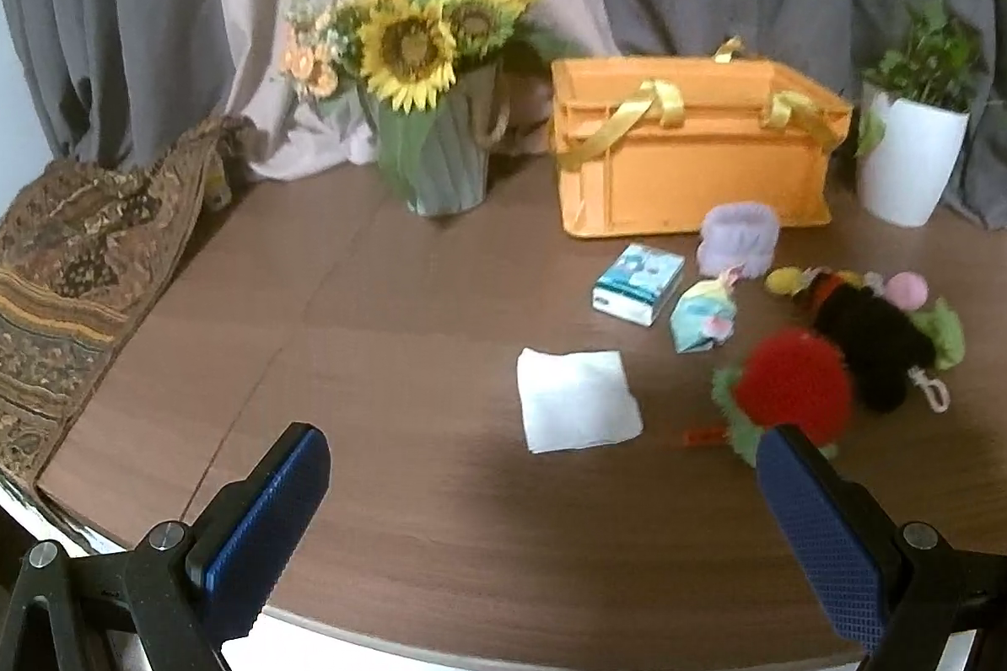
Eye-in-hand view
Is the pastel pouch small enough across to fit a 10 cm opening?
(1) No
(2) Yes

(2) Yes

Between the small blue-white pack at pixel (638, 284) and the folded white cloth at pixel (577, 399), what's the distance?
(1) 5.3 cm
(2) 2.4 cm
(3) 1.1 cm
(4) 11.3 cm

(4) 11.3 cm

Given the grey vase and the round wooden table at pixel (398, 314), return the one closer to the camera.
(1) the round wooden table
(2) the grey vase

(1) the round wooden table

